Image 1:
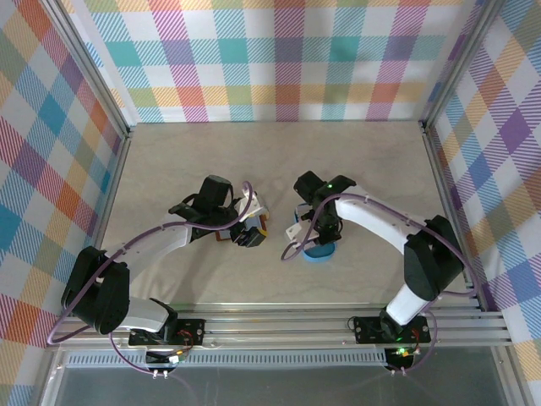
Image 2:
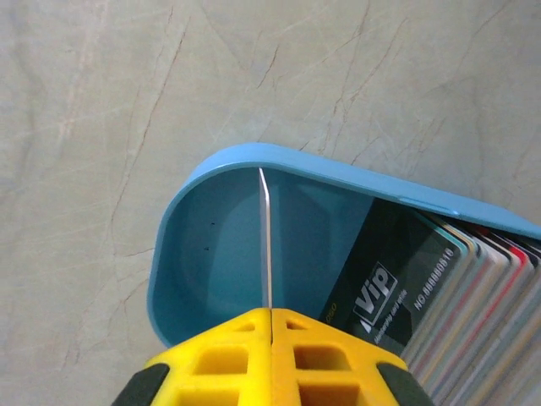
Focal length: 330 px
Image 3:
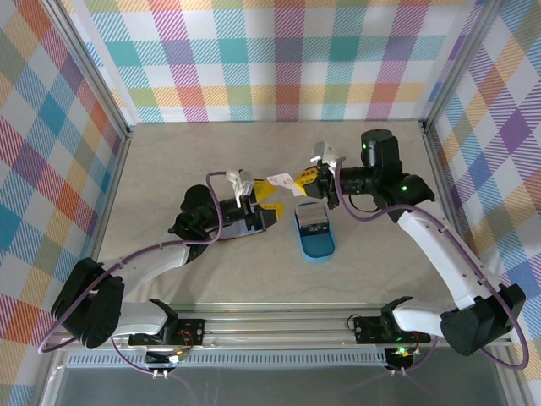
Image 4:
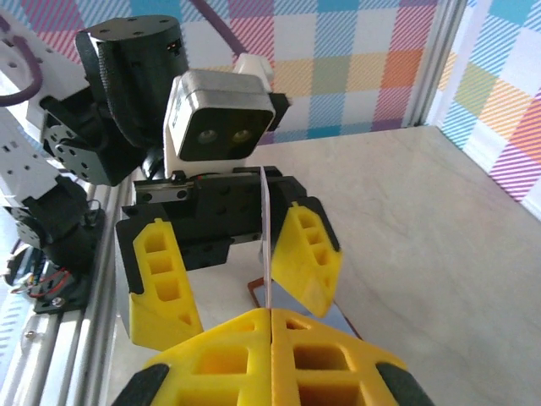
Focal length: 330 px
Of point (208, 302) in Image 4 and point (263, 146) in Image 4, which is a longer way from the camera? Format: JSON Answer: {"value": "point (263, 146) in Image 4"}
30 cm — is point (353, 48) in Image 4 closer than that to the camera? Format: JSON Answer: {"value": false}
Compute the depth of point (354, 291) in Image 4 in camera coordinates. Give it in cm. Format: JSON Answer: {"value_cm": 48}
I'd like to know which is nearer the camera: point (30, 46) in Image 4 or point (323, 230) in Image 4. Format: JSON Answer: {"value": "point (323, 230) in Image 4"}
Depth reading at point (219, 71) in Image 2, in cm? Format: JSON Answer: {"value_cm": 14}
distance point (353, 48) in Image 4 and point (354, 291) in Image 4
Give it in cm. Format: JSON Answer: {"value_cm": 53}
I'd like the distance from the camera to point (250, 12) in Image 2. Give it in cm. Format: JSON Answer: {"value_cm": 14}
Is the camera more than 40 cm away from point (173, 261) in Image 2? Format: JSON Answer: {"value": false}
